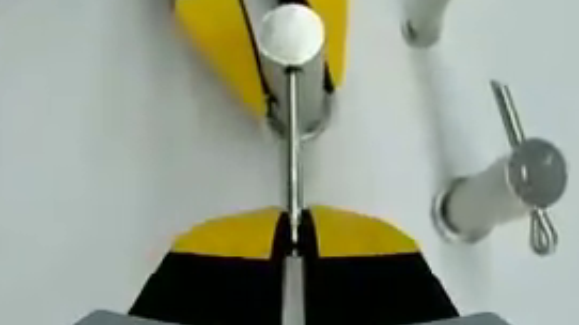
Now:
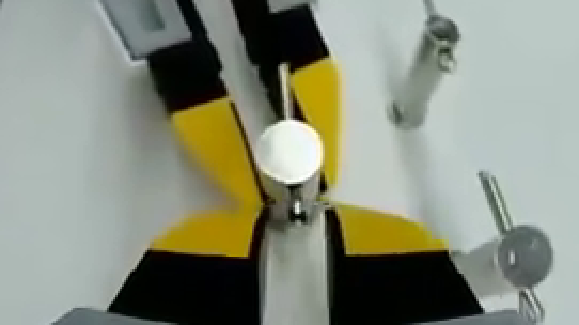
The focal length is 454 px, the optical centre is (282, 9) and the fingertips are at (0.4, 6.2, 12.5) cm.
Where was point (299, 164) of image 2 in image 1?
[299, 45]
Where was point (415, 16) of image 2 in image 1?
out of view
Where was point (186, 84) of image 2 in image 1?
out of view
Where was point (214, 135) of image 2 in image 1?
[220, 29]
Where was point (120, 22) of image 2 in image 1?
out of view
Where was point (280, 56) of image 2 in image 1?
out of view
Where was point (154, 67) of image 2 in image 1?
out of view
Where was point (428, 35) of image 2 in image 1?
out of view
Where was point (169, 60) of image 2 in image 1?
out of view
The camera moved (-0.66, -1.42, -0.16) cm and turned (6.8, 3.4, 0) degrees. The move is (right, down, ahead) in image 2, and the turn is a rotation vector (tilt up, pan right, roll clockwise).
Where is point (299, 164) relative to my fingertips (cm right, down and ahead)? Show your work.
Match in image 1: (299, 45)
Lens distortion: too large to triangulate
Depth by eye ~ 12.0 cm
Right of the camera ~ 0.5 cm
Down from the camera ~ 4.3 cm
Offset = (right, down, depth) - fingertips = (0.5, 4.3, 12.0) - (0.4, 6.2, 12.5) = (0.1, -1.9, -0.5) cm
If I closed now, would that point be between the fingertips? no
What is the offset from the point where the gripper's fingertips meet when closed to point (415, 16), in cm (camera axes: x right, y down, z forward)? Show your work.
Match in image 1: out of view, so can't triangulate
Depth by eye ~ 23.3 cm
Right of the camera ~ 7.0 cm
Down from the camera ~ 0.3 cm
Offset = (right, down, depth) - fingertips = (7.0, 0.3, 23.3) - (0.4, 6.2, 12.5) = (6.6, -5.9, 10.8) cm
If I closed now, would that point be between the fingertips? no
